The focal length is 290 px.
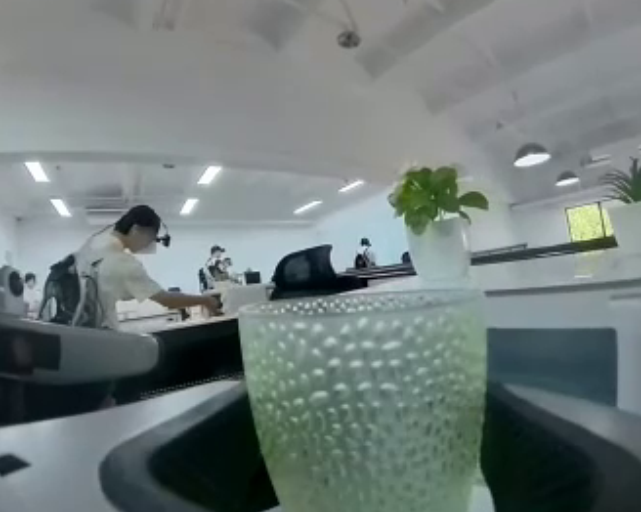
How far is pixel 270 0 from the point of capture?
230.9 centimetres

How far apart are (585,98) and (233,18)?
480.8cm

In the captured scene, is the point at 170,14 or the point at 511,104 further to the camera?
the point at 511,104

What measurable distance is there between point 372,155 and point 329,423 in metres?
4.162

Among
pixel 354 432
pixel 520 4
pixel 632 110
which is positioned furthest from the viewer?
pixel 632 110

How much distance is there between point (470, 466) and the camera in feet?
0.228

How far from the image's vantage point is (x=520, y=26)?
2396 mm

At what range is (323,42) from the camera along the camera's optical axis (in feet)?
9.633

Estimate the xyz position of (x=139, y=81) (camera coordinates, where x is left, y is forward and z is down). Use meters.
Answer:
(1.715, 2.327, -1.562)

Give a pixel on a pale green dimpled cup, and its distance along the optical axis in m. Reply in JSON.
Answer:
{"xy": [366, 436], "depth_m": 0.065}

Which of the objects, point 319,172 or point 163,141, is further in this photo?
point 319,172

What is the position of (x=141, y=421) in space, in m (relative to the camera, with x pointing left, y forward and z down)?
(0.041, 0.058, 0.036)

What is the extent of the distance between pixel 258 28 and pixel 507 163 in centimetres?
468.6

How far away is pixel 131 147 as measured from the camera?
2368 millimetres

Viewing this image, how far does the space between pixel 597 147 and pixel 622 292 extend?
20.106 ft

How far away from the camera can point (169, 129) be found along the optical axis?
2.547m

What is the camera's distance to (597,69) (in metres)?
2.469

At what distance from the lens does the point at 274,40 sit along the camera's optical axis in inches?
111.65
